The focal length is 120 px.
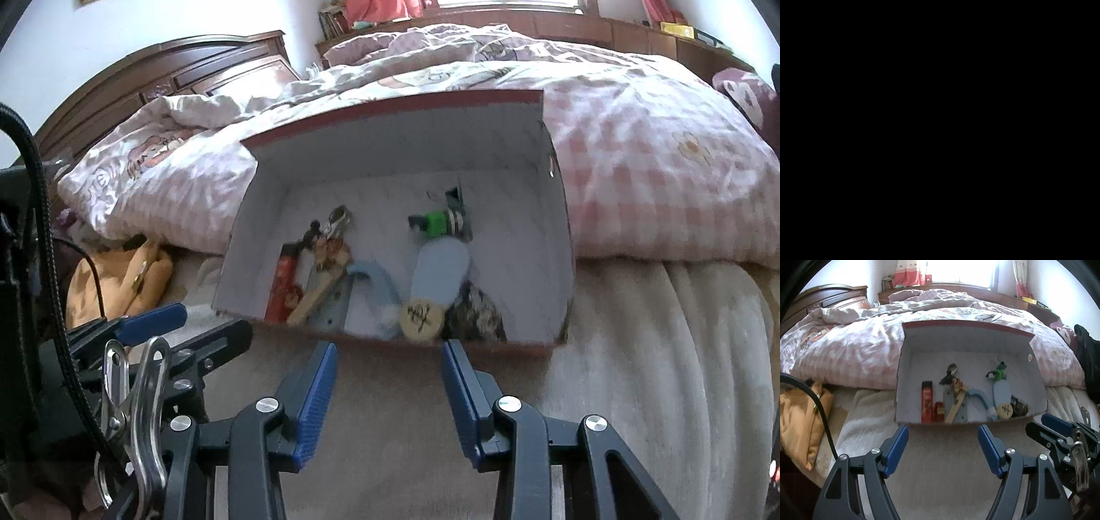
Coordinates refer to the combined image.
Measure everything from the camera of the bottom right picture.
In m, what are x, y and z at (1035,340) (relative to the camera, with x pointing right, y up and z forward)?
(0.299, 0.175, 0.282)

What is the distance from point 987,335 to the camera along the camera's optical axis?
0.712ft

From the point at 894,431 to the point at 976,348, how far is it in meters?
0.244

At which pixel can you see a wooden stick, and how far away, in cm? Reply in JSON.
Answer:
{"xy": [956, 408], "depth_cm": 20.5}

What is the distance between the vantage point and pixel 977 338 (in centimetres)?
22.6

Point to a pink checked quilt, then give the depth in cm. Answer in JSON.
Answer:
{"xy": [850, 354], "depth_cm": 23.5}

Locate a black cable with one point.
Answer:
(825,420)

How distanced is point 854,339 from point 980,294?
230.9 centimetres

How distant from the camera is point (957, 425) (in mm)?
196

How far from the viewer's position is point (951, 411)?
202 millimetres

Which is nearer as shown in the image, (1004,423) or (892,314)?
(1004,423)

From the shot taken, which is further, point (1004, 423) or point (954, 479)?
point (1004, 423)

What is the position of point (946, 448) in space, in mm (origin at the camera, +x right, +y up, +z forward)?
(7, -89, 186)

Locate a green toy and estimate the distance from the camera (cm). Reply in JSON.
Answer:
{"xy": [999, 374], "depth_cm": 22.2}

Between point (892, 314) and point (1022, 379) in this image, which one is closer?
point (1022, 379)

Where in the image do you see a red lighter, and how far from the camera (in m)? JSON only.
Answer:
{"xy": [927, 402], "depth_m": 0.216}

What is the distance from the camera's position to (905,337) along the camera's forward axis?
213 millimetres

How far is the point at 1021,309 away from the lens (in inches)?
58.81

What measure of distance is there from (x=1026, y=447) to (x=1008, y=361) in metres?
0.202

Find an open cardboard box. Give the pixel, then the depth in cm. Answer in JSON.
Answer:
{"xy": [966, 340], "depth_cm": 23.3}

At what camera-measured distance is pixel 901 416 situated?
18.9 centimetres

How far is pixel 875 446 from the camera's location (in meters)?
0.181

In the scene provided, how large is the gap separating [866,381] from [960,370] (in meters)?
0.213
